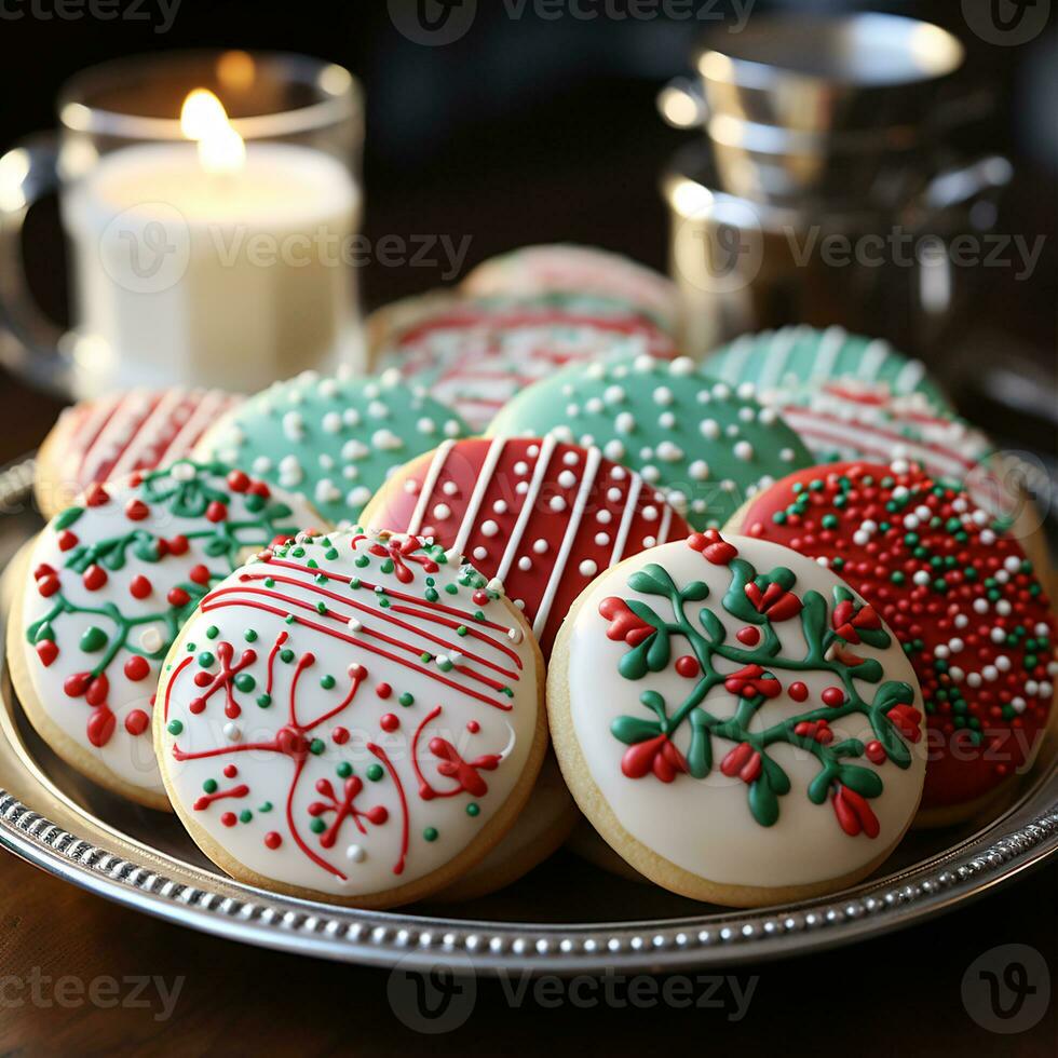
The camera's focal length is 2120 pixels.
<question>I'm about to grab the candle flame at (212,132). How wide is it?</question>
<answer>1.3 cm</answer>
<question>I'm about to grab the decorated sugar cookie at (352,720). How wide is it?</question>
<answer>7.5 cm</answer>
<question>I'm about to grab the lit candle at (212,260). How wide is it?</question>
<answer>8.3 cm</answer>
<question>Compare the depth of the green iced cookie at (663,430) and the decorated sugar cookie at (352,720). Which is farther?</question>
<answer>the green iced cookie</answer>
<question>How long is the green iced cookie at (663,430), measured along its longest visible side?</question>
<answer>6.6 cm</answer>
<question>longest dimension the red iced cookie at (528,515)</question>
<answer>6.4 cm</answer>
